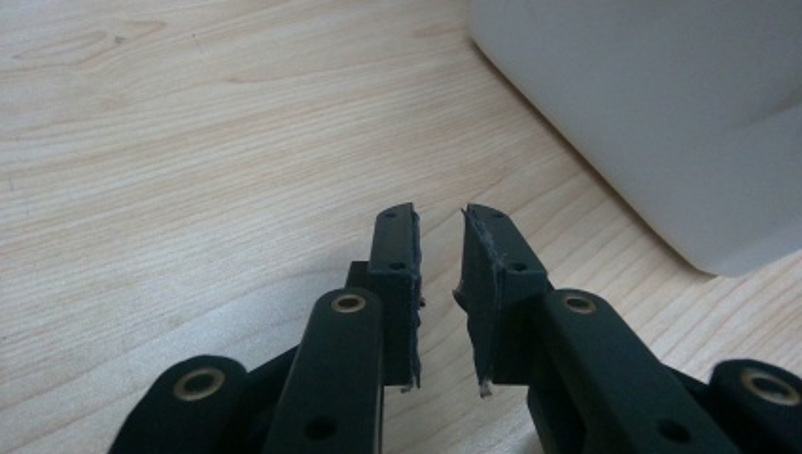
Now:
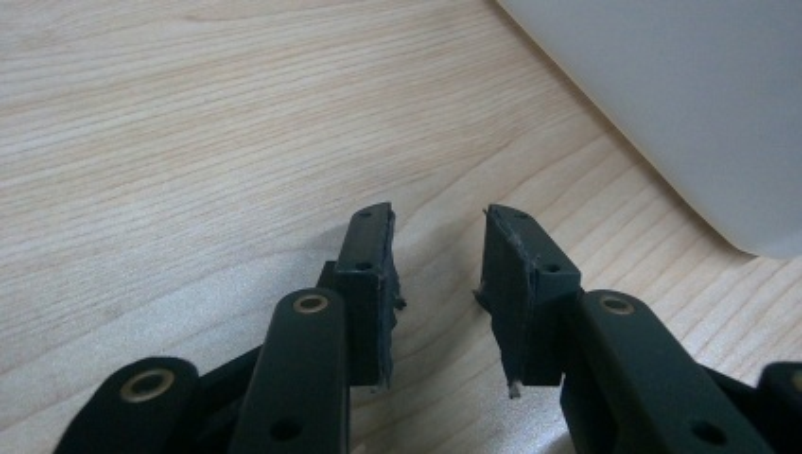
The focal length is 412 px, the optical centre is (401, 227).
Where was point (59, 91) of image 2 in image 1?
[130, 143]
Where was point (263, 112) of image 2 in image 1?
[294, 157]
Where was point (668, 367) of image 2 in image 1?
on the gripper
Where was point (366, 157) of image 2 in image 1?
[378, 194]
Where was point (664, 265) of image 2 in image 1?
[634, 283]
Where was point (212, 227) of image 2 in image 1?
[253, 253]
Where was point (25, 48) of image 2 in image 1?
[104, 109]
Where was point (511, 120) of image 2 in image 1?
[502, 160]
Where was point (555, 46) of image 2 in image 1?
[538, 98]
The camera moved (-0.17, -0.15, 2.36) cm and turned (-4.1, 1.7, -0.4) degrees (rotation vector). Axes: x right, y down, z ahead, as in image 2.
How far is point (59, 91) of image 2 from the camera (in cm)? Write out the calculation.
Same point in image 1: (130, 143)
Lens distortion: small
Corrected for the turn = (130, 143) rotated by (4.1, -1.7, 0.4) degrees = (108, 108)
Shift in x = 108 - 59 = 49 px
Pixels from centre = 108 - 401 = -293 px
Depth = (focal length * move right - pixels from centre * move ahead) / shift = (412 * (-0.17) - (-293) * 2.36) / 49 = (-70.04 - (-691.48)) / 49 = 621.44 / 49 = 12.7 cm
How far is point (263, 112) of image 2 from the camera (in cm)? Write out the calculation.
Same point in image 1: (294, 157)
Lens distortion: small
Corrected for the turn = (294, 157) rotated by (4.1, -1.7, 0.4) degrees = (280, 125)
Shift in x = 280 - 263 = 17 px
Pixels from centre = 280 - 401 = -121 px
Depth = (focal length * move right - pixels from centre * move ahead) / shift = (412 * (-0.17) - (-121) * 2.36) / 17 = (-70.04 - (-285.56)) / 17 = 215.52 / 17 = 12.7 cm
